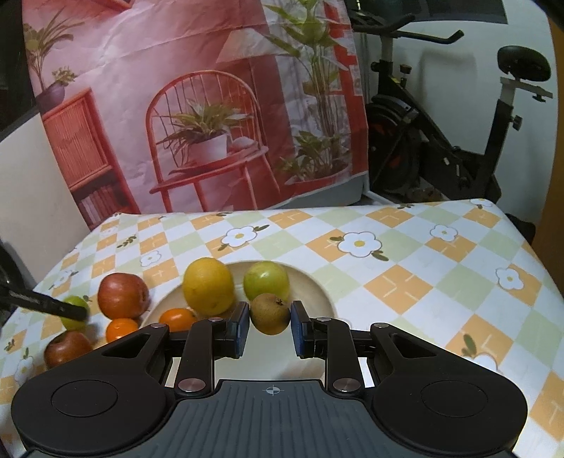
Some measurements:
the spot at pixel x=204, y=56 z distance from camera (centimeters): 69.8
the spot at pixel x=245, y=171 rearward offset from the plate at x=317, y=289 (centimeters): 72.7
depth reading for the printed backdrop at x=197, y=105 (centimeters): 78.0
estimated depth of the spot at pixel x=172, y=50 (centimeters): 64.2
